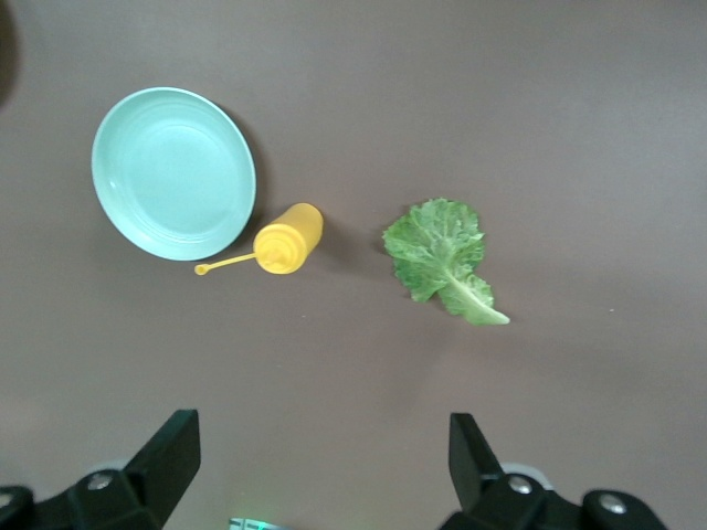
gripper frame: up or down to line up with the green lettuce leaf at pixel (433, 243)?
up
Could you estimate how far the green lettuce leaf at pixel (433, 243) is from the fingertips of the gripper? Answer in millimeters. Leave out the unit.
358
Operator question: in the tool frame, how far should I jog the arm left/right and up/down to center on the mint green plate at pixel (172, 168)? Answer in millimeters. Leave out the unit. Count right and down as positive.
(-206, -137)
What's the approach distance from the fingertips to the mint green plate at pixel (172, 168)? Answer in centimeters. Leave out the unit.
36.9
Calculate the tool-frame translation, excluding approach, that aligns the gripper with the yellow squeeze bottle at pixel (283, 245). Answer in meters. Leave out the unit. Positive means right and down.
(-0.051, -0.053)
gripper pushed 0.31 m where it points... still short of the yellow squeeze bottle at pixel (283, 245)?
no
